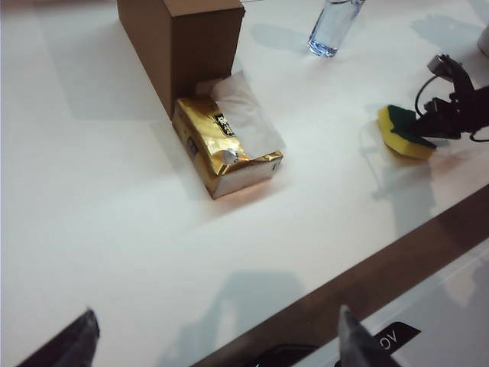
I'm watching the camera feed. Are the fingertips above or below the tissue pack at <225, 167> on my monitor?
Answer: below
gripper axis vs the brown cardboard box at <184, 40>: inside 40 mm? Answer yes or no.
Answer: no
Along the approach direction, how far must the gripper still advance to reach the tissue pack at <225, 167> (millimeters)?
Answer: 322 mm
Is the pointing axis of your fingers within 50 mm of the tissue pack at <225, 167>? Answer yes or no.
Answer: no
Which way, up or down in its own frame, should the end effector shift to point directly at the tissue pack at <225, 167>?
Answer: down
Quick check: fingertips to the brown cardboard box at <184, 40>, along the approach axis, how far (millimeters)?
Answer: 371 mm
